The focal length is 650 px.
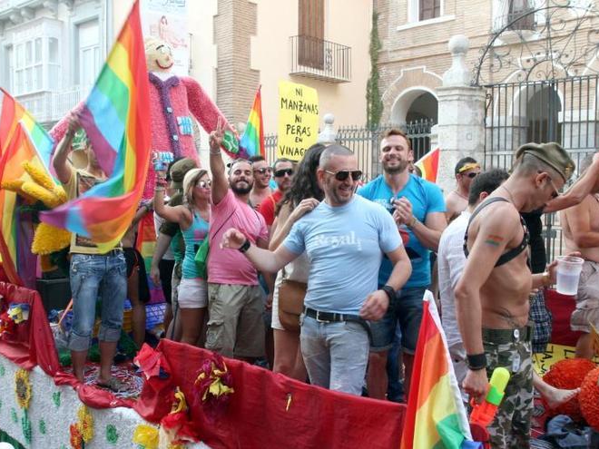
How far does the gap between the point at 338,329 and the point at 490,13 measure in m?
14.5

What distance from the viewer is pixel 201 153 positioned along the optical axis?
15.5 m

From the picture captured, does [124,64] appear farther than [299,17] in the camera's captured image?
No

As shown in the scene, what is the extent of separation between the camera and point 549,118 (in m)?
8.45

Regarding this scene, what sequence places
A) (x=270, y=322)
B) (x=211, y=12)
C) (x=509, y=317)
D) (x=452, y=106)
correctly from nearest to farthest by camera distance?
1. (x=509, y=317)
2. (x=270, y=322)
3. (x=452, y=106)
4. (x=211, y=12)

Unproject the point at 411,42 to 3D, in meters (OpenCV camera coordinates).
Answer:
(3.01, -4.91, 17.61)

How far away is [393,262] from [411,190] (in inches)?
30.3

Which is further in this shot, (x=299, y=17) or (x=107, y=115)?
(x=299, y=17)

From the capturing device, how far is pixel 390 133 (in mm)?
3929

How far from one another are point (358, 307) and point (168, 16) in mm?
8559

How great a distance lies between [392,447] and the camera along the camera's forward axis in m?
2.31

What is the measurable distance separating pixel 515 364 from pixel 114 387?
280cm

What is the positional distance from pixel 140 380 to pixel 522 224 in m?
3.13

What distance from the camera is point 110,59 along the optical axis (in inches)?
149

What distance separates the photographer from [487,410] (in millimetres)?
2328

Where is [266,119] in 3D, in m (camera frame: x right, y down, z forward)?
(-0.87, -2.76, 17.05)

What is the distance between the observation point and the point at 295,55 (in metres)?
17.5

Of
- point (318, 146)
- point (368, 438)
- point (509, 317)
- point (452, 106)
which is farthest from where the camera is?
point (452, 106)

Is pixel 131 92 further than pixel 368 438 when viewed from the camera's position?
Yes

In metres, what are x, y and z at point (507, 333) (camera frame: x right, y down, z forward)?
(0.91, 0.48, 2.88)

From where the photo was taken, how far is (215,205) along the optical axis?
4101mm

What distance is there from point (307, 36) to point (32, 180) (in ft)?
46.2

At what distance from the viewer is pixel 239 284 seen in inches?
160
